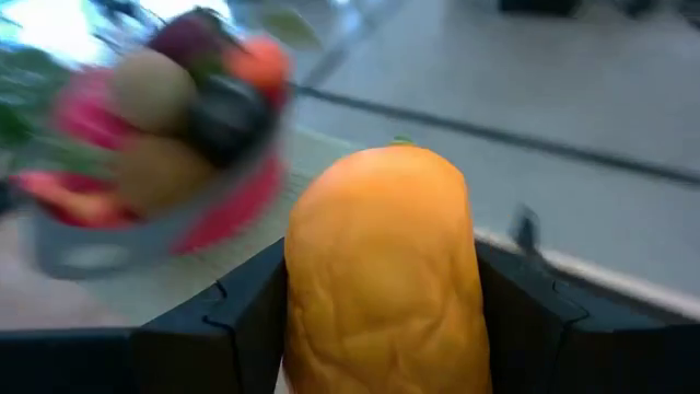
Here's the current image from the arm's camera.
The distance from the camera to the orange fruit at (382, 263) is 0.075 m.
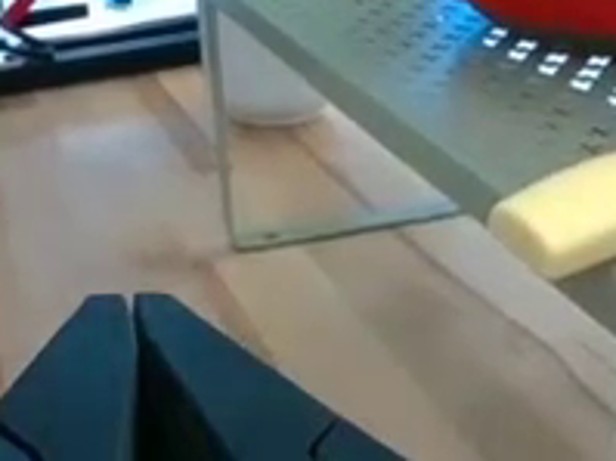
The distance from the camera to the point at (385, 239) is 0.508 m.
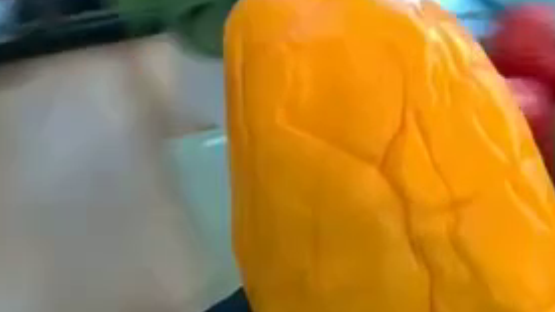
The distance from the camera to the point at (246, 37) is 0.100 m.
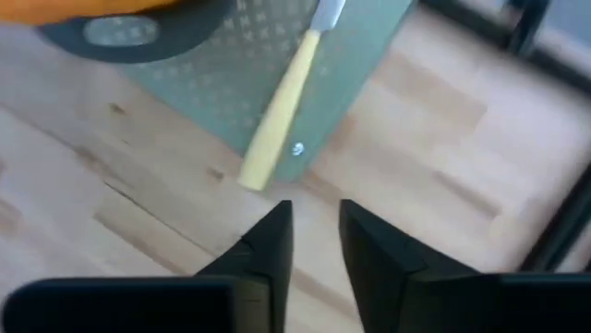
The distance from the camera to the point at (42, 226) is 0.365 m.
